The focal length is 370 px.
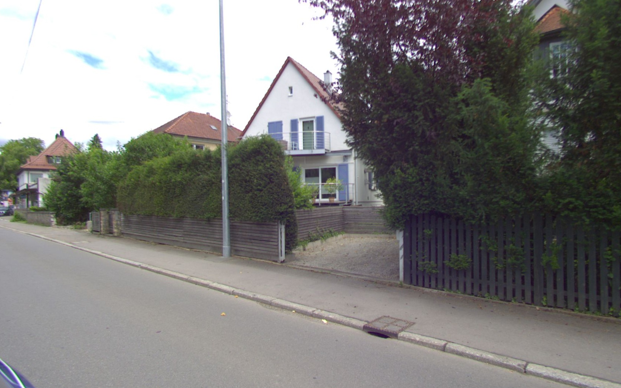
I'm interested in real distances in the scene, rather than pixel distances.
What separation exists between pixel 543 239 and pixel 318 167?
1779cm

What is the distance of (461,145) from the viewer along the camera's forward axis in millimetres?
5654

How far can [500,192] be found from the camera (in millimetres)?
5354

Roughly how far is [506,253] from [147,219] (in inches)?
503

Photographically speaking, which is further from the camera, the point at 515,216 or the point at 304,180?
the point at 304,180

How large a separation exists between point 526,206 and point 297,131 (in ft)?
56.1

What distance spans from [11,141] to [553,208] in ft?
331

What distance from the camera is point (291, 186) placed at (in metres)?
9.29

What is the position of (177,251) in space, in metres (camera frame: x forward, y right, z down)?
(11.50, -4.12, 1.73)

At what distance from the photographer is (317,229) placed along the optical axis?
12.2 m

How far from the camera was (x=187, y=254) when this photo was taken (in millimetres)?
10900

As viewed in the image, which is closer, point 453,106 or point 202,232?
point 453,106

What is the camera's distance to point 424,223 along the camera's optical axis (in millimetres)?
6407

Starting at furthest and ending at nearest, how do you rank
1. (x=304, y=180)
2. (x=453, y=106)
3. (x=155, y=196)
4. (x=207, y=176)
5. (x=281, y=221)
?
(x=155, y=196)
(x=304, y=180)
(x=207, y=176)
(x=281, y=221)
(x=453, y=106)

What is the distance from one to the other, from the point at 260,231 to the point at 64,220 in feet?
78.7

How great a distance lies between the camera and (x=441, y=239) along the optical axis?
246 inches

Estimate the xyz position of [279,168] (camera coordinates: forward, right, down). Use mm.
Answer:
(9098, -767, -610)

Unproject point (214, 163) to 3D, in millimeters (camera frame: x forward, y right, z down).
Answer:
(11143, -2867, -885)

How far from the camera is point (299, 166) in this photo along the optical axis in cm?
1209

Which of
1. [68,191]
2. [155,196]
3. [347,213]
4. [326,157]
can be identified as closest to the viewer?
[155,196]

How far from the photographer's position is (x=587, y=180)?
178 inches

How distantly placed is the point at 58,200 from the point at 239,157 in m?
24.0

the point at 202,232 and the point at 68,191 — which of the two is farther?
the point at 68,191
